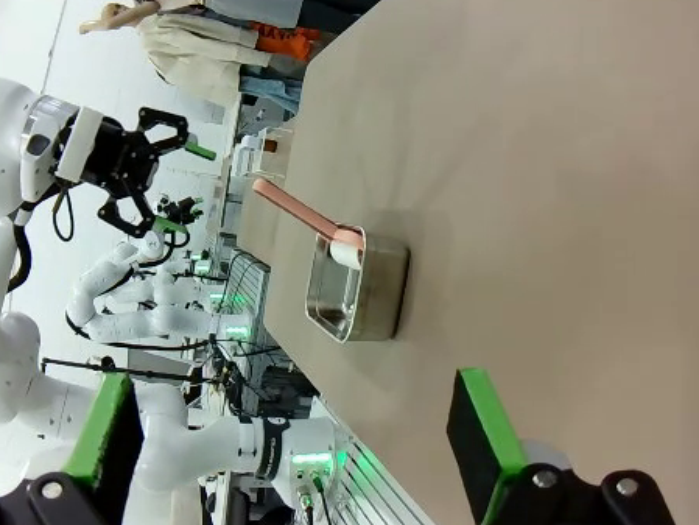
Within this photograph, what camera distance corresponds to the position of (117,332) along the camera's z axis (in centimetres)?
210.2

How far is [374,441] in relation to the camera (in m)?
0.607

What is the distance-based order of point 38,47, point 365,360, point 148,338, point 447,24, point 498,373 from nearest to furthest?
point 498,373 → point 447,24 → point 365,360 → point 148,338 → point 38,47

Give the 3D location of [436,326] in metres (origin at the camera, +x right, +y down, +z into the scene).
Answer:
(0.082, 0.060, 0.525)

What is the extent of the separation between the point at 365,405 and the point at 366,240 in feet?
0.675

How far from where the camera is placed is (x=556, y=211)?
1.261 feet

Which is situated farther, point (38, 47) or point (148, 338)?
point (38, 47)

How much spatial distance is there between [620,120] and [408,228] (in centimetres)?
31.0

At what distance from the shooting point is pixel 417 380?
0.542 metres

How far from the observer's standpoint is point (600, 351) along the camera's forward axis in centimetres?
32.6

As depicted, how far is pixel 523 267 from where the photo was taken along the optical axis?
0.415m

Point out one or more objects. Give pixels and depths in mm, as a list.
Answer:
- pan (385, 298): 583 mm

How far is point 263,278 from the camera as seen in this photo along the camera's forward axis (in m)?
2.277

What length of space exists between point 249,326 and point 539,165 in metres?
1.869

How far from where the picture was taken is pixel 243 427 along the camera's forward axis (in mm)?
1026

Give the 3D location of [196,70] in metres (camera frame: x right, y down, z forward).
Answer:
(-0.856, -1.085, 2.993)

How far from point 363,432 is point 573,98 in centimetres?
43.5

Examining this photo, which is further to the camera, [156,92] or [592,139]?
[156,92]
